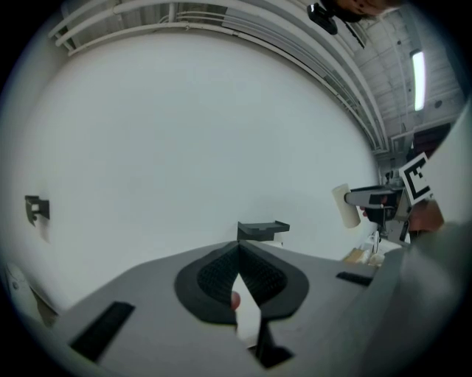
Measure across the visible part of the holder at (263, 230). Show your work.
True size ≈ 17.5 cm
Edges: (237, 231), (287, 231)
Apparent size = 287 - 237 = 50 px
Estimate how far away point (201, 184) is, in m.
0.352
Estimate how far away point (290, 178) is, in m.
0.479
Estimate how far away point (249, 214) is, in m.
0.399
